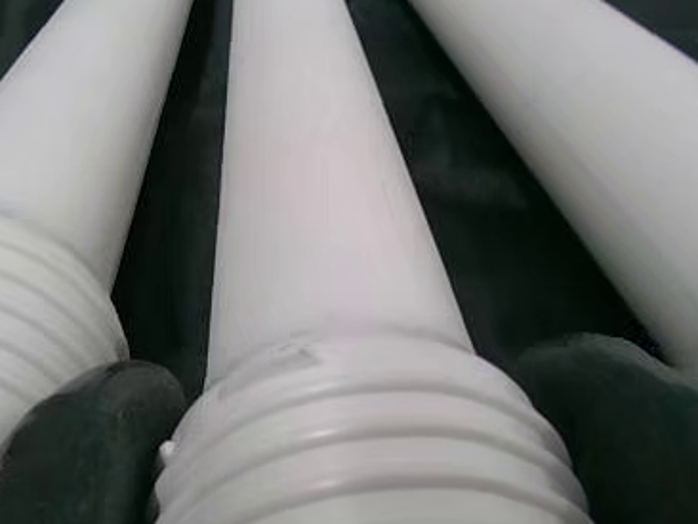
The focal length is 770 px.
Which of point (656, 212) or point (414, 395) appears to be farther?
point (656, 212)

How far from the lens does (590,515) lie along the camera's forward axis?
7.0cm

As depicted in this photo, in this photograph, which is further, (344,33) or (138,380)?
(344,33)

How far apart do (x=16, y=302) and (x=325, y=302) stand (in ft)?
0.114

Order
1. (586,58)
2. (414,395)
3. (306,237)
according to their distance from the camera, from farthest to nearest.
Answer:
(586,58) → (306,237) → (414,395)

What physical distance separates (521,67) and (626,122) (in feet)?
0.118

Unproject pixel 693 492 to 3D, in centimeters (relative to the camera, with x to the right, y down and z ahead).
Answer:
(2.7, 1.8, 6.3)

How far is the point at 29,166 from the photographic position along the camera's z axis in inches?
4.47

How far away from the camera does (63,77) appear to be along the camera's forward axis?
14.0 cm

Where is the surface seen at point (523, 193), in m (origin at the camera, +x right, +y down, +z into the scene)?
(0.036, -0.014, 0.167)

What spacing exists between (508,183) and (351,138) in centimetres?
6.1

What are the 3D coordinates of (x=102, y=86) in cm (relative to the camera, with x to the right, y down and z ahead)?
(-4.6, -3.3, 14.4)

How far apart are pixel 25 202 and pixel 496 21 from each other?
11.3cm

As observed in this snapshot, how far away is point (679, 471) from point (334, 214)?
52 mm

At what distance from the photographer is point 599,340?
8.2 centimetres

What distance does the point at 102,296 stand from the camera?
0.323 feet

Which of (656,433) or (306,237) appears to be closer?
(656,433)

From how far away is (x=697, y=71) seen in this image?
0.451 ft

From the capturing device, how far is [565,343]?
83mm

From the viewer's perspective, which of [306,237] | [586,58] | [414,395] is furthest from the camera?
[586,58]

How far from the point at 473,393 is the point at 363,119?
68 millimetres

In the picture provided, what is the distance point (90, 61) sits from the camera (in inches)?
5.84

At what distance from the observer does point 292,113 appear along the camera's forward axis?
0.125 m
